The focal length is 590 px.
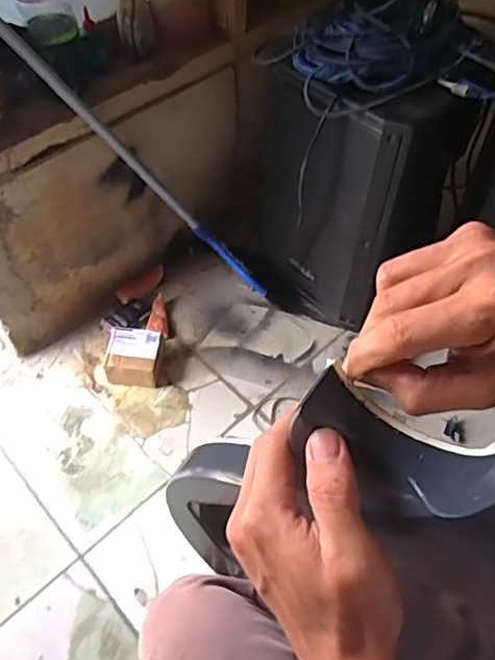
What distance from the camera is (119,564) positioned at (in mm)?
957

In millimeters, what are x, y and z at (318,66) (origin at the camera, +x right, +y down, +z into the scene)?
(106, -397, 874)

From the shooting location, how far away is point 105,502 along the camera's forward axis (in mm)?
1015

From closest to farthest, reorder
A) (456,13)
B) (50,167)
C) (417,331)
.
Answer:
(417,331)
(456,13)
(50,167)

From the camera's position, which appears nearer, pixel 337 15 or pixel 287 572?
pixel 287 572

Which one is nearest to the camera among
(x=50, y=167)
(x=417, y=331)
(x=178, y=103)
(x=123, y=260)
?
(x=417, y=331)

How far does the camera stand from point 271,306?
1247mm

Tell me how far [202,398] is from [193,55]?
66.1cm

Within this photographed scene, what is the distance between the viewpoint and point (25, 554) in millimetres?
955

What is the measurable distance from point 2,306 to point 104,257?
0.229m

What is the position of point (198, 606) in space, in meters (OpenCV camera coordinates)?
(-0.040, 0.220, 0.481)

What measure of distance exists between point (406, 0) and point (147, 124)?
0.498 metres

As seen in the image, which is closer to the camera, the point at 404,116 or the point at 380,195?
the point at 404,116

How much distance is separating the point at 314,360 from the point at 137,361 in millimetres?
350

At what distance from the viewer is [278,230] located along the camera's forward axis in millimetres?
1220

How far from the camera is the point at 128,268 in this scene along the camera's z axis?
1247mm

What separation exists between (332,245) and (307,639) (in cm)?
89.0

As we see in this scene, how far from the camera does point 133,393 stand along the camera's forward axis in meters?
1.131

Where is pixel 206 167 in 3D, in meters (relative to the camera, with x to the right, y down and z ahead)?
(-0.092, -0.367, 1.303)

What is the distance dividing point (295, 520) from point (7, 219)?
84.6 cm

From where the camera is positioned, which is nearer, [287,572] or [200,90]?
[287,572]

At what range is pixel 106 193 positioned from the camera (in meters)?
1.096

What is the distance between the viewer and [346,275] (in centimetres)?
115.0
